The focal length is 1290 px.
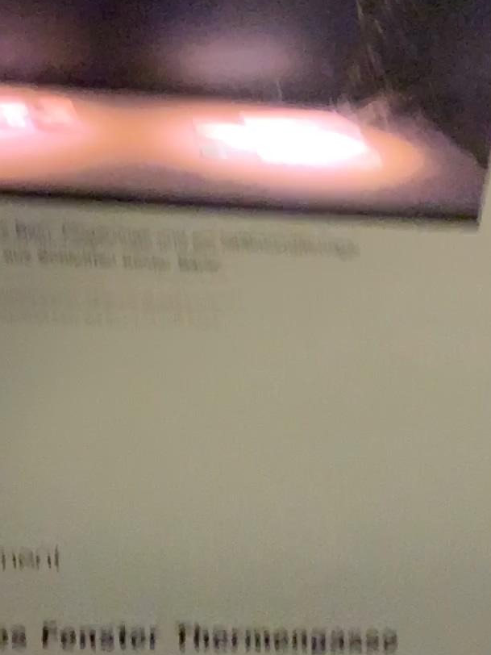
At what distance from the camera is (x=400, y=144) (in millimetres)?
720

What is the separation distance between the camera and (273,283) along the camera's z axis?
22.0 inches

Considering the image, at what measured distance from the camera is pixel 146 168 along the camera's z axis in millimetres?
605

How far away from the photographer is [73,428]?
0.57m

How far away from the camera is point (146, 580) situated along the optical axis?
0.61m

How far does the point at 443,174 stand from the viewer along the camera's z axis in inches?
25.1

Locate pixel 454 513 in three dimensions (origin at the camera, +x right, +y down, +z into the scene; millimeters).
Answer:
(100, 89, 615)

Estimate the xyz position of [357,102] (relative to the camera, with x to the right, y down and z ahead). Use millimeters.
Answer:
(65, -130, 757)

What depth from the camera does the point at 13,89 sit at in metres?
0.73

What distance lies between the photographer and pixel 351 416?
59 cm

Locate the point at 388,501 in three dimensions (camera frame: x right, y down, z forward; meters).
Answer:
(0.07, 0.08, 0.61)

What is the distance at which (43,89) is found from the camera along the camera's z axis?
0.73m
